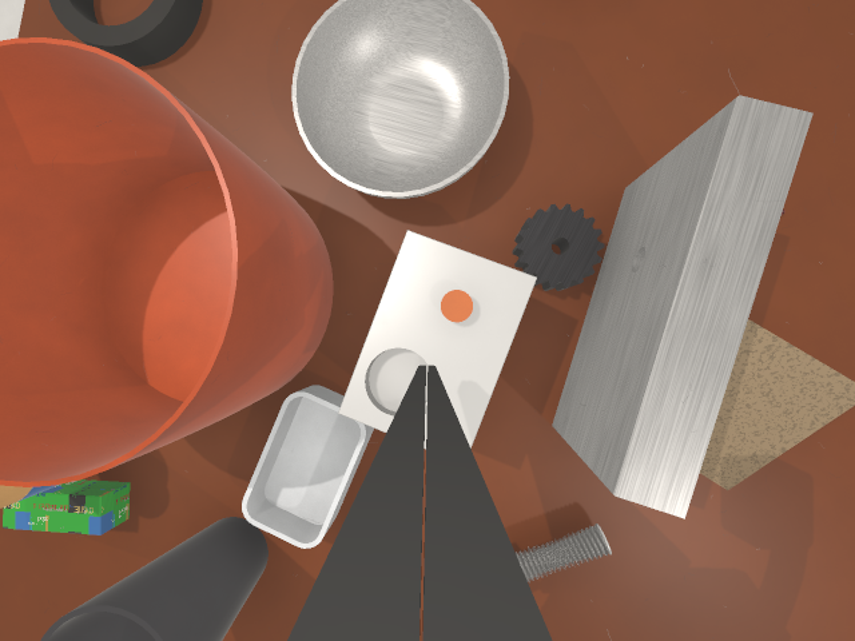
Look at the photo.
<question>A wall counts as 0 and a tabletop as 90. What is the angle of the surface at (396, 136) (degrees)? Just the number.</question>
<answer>90</answer>
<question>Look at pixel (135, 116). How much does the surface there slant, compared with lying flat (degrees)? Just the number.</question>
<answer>89</answer>
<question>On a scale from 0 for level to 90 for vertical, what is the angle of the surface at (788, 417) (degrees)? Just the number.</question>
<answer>28</answer>
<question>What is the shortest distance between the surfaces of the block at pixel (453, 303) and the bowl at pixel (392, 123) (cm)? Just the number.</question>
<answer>3.0</answer>
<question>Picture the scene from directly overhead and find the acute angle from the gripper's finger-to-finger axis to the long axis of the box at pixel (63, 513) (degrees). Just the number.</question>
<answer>0</answer>
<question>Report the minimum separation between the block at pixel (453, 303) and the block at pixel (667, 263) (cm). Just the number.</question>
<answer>5.2</answer>
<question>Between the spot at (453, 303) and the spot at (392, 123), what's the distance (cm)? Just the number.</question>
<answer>16.5</answer>
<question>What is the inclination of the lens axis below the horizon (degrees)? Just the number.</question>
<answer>85</answer>
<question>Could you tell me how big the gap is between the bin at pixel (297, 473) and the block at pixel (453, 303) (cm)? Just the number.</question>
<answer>1.2</answer>
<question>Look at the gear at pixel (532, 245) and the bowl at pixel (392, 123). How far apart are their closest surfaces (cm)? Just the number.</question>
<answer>4.9</answer>
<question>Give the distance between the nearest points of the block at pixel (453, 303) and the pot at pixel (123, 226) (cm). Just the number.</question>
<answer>4.2</answer>
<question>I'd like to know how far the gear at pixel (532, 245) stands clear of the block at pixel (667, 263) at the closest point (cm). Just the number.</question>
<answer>0.7</answer>
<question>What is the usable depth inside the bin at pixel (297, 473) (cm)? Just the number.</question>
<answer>2.6</answer>
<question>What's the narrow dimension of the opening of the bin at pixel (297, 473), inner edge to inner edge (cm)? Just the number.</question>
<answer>5.5</answer>
